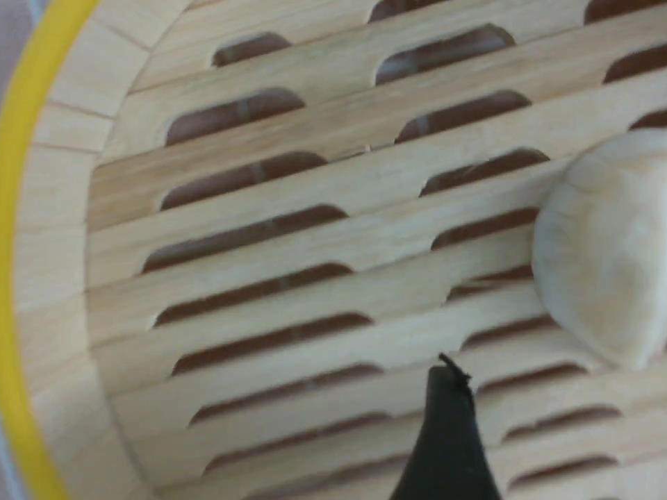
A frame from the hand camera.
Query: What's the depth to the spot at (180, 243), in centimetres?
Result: About 17.3 centimetres.
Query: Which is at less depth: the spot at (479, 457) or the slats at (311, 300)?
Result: The spot at (479, 457).
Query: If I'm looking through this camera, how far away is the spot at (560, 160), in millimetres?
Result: About 163 millimetres.
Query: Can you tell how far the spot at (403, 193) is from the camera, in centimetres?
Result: About 16.8 centimetres.
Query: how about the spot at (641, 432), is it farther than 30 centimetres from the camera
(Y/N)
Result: N.
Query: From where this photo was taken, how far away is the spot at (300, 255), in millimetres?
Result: About 171 millimetres.
